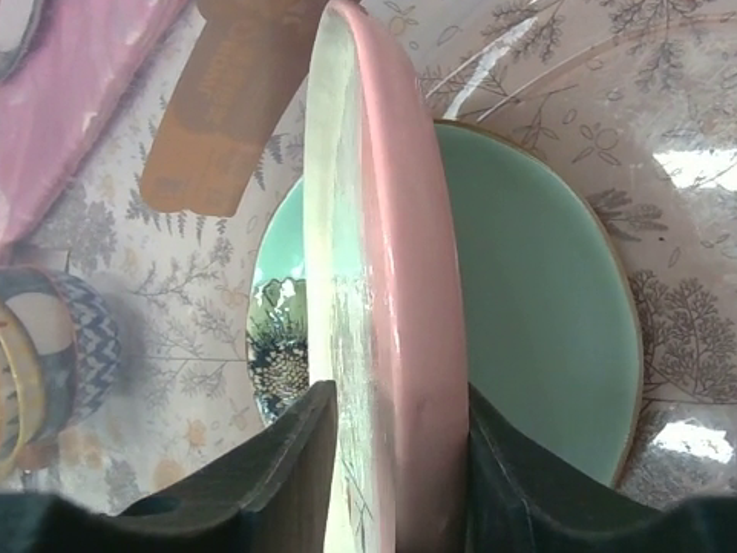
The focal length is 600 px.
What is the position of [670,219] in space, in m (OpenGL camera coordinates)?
(0.110, 0.021, -0.215)

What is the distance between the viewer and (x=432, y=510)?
0.105m

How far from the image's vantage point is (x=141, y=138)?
41.6 centimetres

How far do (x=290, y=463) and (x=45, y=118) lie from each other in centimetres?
46.2

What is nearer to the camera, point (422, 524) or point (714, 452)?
point (422, 524)

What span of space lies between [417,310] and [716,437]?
0.162 metres

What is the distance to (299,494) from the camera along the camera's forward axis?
0.099 meters

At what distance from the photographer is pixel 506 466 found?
88 mm

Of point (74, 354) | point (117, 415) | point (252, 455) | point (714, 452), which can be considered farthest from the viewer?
point (117, 415)

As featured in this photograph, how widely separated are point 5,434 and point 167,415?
9.9 centimetres

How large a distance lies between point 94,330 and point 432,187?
33.3 centimetres

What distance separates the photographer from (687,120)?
21.0 centimetres

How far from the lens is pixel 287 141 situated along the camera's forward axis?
1.089 ft

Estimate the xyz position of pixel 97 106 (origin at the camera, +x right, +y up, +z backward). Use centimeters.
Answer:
(-18.0, 11.2, -41.4)

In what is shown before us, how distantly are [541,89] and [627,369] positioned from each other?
117mm

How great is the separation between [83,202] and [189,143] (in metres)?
0.257

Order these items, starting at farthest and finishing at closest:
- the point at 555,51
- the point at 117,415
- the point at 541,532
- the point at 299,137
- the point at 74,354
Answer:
the point at 117,415 → the point at 74,354 → the point at 299,137 → the point at 555,51 → the point at 541,532

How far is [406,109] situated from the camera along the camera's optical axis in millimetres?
122

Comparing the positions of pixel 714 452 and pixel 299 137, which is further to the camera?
pixel 299 137

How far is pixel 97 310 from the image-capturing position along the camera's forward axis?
0.397 metres

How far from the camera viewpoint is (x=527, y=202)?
223 mm

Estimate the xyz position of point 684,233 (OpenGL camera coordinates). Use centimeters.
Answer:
(11.4, 1.5, -21.2)

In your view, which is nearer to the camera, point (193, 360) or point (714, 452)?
point (714, 452)
